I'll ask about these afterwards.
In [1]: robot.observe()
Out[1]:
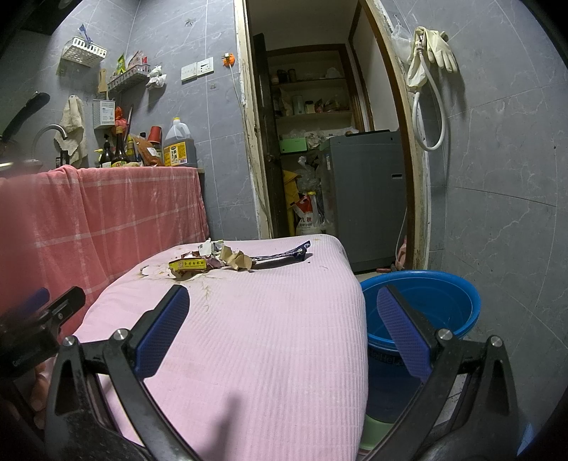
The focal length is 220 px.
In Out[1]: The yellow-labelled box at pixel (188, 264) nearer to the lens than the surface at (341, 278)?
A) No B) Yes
A

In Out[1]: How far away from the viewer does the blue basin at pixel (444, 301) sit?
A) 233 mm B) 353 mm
B

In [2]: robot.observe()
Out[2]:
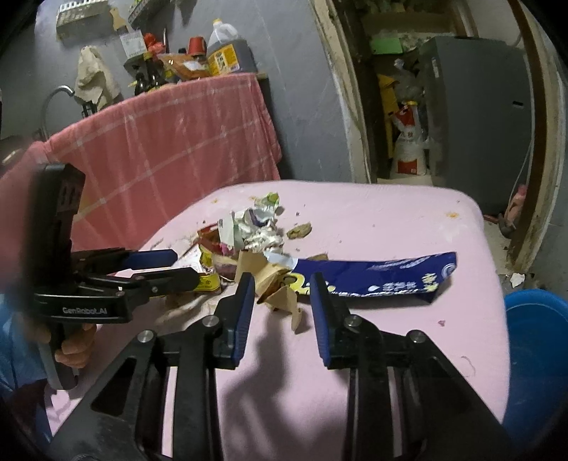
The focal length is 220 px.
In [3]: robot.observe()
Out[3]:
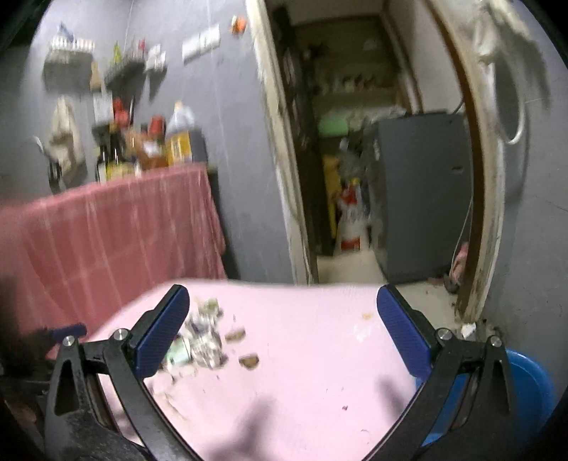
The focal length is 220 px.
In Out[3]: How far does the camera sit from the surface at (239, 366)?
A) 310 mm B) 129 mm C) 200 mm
C

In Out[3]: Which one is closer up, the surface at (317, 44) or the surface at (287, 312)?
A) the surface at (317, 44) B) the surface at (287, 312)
B

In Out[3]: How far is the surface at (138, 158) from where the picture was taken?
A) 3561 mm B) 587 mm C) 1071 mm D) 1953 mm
B

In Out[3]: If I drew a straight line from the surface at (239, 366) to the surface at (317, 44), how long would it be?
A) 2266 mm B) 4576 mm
A

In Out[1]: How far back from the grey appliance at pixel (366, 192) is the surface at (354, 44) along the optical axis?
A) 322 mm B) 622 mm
A

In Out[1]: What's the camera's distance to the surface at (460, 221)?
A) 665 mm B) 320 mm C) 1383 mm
A

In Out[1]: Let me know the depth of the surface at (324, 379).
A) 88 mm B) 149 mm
B

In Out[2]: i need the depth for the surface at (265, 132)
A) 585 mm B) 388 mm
A

